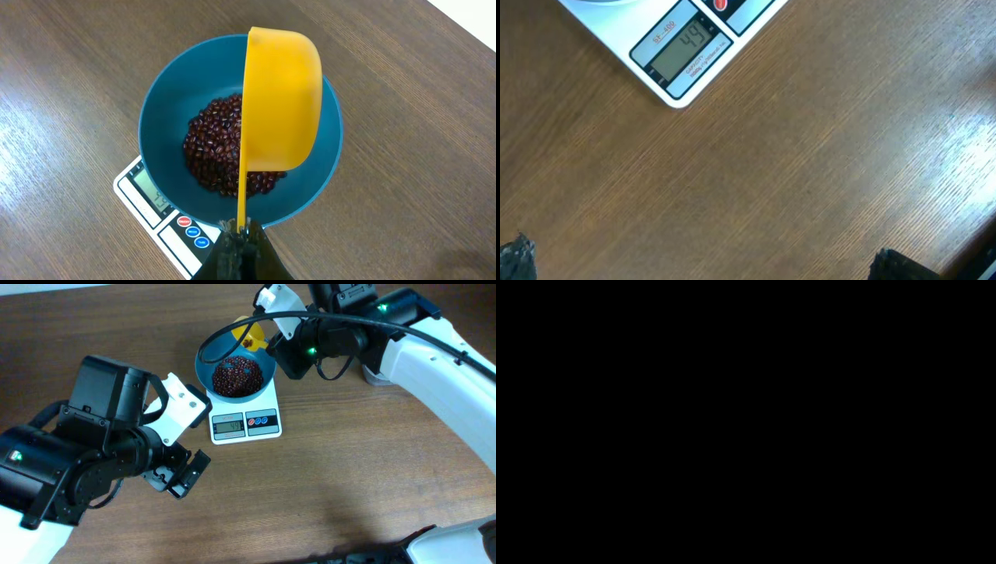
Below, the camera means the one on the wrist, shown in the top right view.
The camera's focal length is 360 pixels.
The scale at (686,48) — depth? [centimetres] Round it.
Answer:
29 cm.
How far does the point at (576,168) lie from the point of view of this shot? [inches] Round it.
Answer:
12 in.
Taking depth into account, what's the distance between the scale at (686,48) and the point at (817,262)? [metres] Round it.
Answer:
0.21 m.
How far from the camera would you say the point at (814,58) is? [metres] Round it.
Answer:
0.32 m.
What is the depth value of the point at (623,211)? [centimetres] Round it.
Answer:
30 cm.
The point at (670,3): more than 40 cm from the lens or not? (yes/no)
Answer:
No.
